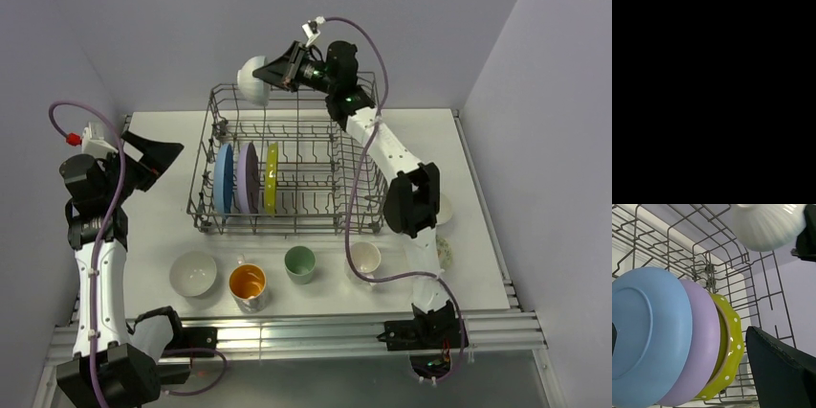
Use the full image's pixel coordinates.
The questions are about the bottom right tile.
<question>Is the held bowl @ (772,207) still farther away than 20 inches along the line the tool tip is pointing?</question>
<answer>nope</answer>
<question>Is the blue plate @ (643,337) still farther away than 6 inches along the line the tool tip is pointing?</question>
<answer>nope</answer>
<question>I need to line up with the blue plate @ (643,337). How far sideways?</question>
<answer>left: 1.9 inches</answer>
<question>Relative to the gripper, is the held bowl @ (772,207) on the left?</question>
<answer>nope</answer>
